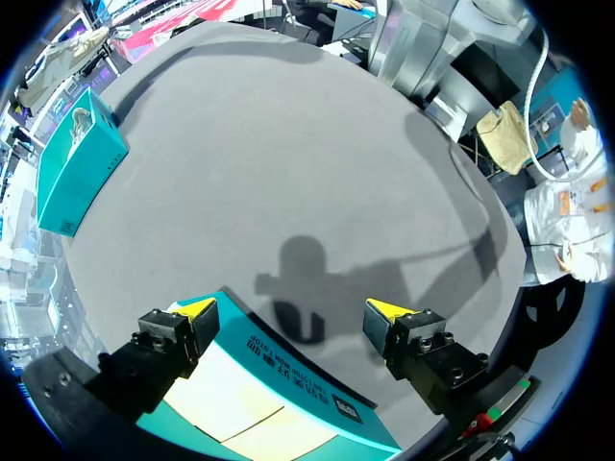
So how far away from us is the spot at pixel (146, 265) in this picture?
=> 29.2 cm
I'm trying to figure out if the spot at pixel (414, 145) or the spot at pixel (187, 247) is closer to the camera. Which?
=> the spot at pixel (187, 247)
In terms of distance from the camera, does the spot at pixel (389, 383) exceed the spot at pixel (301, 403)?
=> yes
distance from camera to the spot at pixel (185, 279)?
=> 29.4 cm
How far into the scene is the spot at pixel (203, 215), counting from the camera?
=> 31.7 cm
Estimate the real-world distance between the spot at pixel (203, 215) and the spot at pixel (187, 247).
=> 6.0 cm
